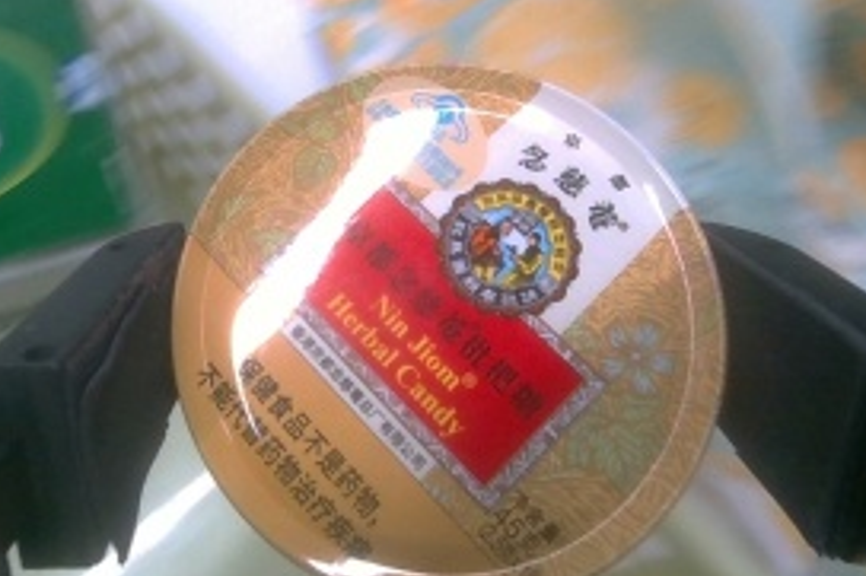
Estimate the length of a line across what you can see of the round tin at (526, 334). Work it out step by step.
True size ~ 5.9 cm
Edge pixels: (176, 334), (721, 334)
Size in pixels = 721 - 176 = 545 px
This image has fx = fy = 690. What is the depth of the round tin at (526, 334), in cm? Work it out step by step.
Distance from the camera = focal length * true size / size in pixels = 690 * 5.9 / 545 = 7.5 cm
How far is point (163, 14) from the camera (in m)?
0.180
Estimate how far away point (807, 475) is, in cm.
7.2
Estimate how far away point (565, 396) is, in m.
0.073
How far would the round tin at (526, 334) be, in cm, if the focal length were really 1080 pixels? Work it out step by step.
Distance from the camera = focal length * true size / size in pixels = 1080 * 5.9 / 545 = 11.7 cm
